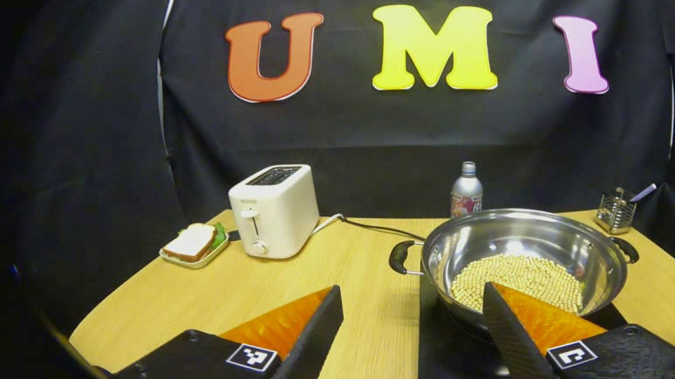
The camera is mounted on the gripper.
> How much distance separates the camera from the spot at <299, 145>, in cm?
About 81.1 cm from the camera.
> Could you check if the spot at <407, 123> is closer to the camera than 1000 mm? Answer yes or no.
yes
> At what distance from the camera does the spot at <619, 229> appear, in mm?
That's 381 mm.
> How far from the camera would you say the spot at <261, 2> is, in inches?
26.4 in or so.
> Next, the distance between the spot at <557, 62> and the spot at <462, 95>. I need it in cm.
Somewhere around 31.8 cm.
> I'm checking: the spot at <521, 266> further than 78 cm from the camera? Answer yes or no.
no
